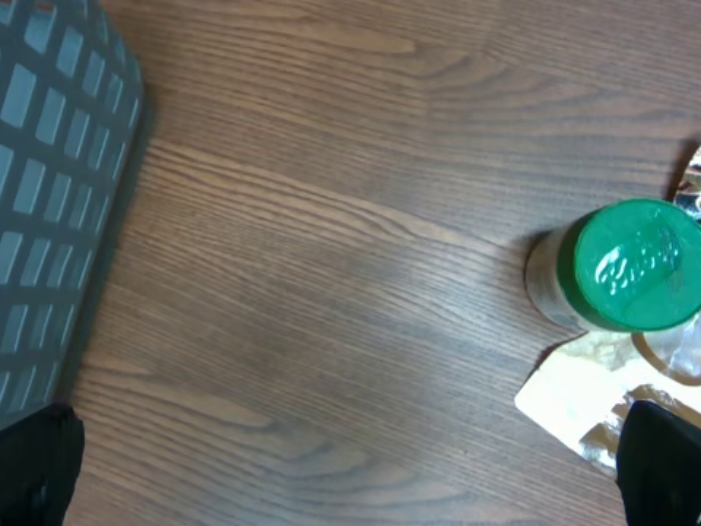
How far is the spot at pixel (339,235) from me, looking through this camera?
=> Around 33.0cm
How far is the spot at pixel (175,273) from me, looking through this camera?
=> Around 33.6cm
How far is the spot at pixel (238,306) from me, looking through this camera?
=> Around 33.0cm
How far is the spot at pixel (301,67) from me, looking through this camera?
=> Around 34.7cm
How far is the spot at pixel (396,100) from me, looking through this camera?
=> Around 33.8cm
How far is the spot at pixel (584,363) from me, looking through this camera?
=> Around 30.6cm
